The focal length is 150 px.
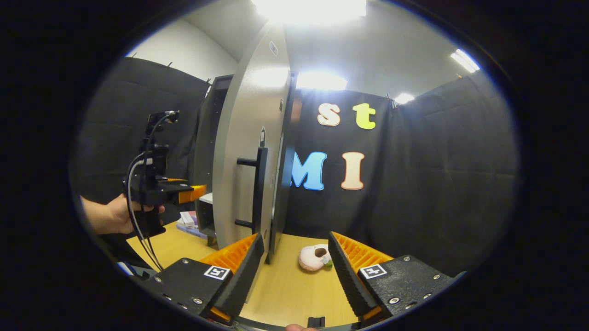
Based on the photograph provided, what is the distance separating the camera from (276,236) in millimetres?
540

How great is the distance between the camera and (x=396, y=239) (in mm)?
603

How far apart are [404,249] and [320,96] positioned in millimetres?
1403

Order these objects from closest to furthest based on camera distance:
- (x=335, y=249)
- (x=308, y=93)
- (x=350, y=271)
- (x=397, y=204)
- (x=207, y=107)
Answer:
(x=350, y=271) < (x=335, y=249) < (x=207, y=107) < (x=397, y=204) < (x=308, y=93)

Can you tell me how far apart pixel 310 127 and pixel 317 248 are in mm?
904

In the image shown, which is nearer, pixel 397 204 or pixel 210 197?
pixel 210 197

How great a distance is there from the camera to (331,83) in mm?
1137

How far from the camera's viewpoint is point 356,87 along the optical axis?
1076mm

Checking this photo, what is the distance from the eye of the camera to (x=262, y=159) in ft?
0.55

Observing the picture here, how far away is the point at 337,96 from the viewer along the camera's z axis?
107.5 cm

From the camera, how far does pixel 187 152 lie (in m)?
0.92

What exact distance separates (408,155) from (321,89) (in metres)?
0.93

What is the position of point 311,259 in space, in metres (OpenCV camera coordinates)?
(0.070, 0.431, 0.504)

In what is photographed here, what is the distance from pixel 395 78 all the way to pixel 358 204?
1296 mm

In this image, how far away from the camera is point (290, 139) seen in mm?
528

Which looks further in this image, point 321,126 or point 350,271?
point 321,126

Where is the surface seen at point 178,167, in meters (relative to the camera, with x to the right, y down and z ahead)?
(-0.882, -0.016, 0.849)

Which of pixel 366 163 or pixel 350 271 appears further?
pixel 366 163

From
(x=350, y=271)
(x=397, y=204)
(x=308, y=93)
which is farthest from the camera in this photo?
(x=308, y=93)

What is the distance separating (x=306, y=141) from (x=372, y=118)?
59.6 cm

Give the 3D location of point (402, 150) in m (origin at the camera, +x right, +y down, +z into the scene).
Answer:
(0.703, -0.137, 0.763)

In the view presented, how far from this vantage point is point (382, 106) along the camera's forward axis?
985 millimetres

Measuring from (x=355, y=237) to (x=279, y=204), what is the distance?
760mm
